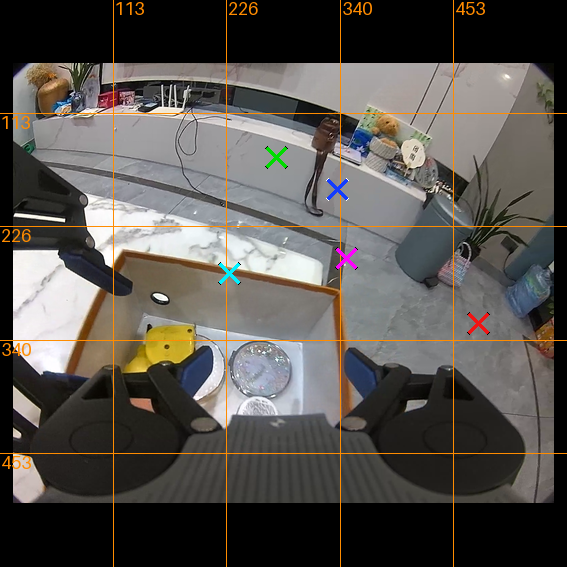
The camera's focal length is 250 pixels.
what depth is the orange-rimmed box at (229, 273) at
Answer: Its depth is about 22.7 cm.
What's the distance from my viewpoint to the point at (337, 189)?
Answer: 117.5 cm, roughly.
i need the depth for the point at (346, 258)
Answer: Roughly 110.8 cm.
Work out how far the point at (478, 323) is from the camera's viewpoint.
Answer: Around 110.9 cm.
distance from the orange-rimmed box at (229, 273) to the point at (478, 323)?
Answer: roughly 148.7 cm
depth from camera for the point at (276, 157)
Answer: Roughly 112.5 cm from the viewpoint.
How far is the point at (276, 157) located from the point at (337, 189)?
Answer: They're about 33.8 cm apart.
